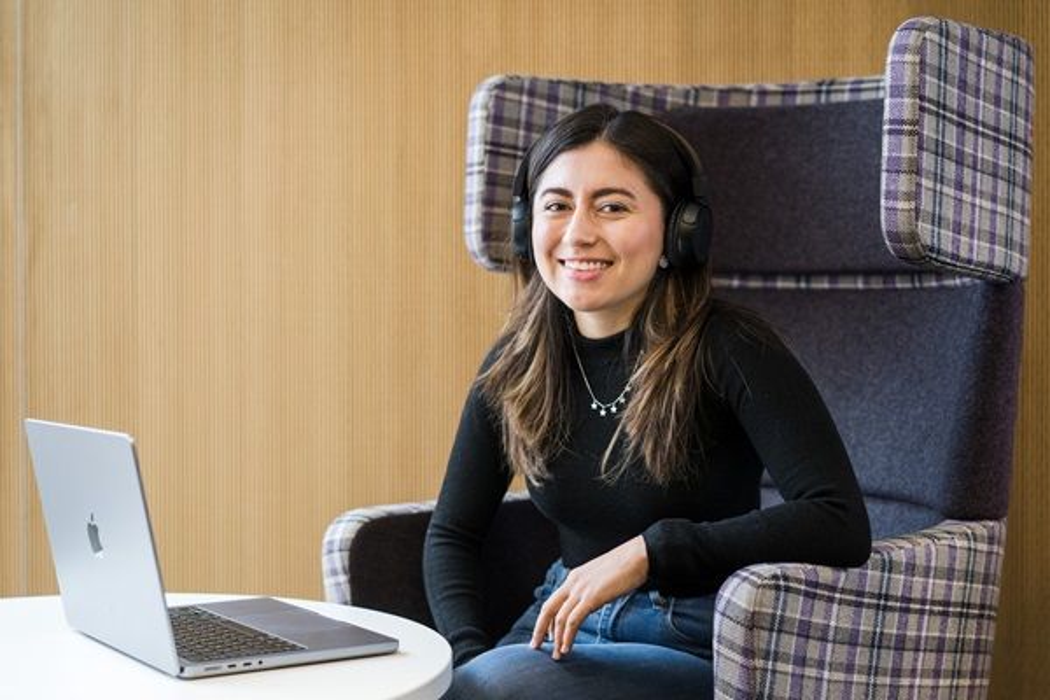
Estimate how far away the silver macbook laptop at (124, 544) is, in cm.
218.8
